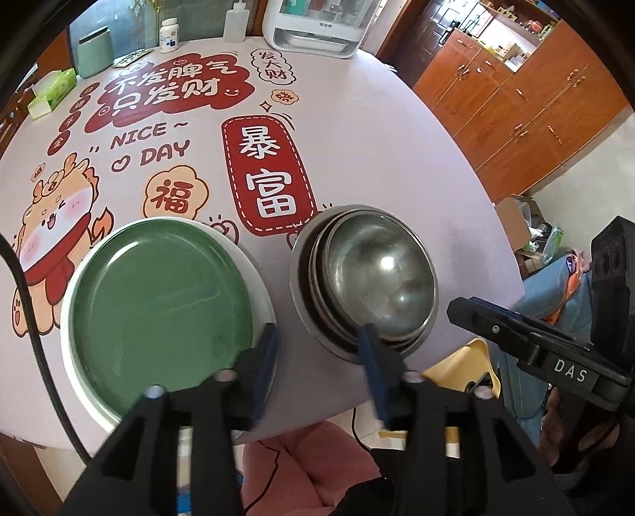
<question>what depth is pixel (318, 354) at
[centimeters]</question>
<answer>Pixel (318, 354) appears at a camera distance of 22 cm.</answer>
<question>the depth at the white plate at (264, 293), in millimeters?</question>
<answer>Looking through the camera, the white plate at (264, 293) is about 209 mm away.</answer>
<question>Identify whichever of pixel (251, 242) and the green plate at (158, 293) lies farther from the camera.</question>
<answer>Between pixel (251, 242) and the green plate at (158, 293), the more distant from the lens is pixel (251, 242).</answer>
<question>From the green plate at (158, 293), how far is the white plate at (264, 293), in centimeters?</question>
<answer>A string stretched from the green plate at (158, 293) to the white plate at (264, 293) would measure 9 cm.</answer>
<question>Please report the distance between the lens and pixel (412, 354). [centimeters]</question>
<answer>Relative to the camera, pixel (412, 354) sits at a depth of 25 cm.</answer>
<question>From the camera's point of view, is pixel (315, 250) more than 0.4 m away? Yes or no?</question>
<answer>no</answer>
